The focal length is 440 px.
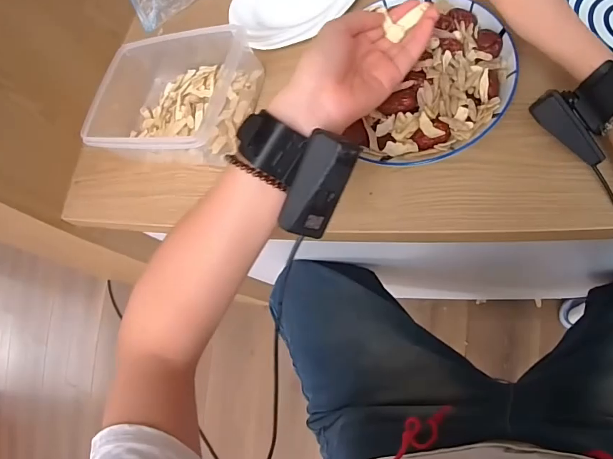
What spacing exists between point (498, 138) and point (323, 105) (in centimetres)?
18.1

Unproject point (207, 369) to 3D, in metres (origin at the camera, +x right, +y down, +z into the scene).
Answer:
(-0.327, 0.460, 1.356)

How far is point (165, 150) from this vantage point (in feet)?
1.698

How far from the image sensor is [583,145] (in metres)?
0.285

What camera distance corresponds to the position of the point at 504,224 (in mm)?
349

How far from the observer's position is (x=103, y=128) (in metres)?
0.580

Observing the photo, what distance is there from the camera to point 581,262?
755 millimetres

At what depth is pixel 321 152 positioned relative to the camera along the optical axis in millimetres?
263

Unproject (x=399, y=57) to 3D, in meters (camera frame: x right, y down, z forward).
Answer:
(0.072, -0.134, 0.319)

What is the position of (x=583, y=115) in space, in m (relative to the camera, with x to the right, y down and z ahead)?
(0.210, -0.082, 0.277)

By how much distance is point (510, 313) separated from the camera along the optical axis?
1.060 meters

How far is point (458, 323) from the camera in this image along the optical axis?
1.121 m

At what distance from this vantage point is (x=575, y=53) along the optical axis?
9.93 inches
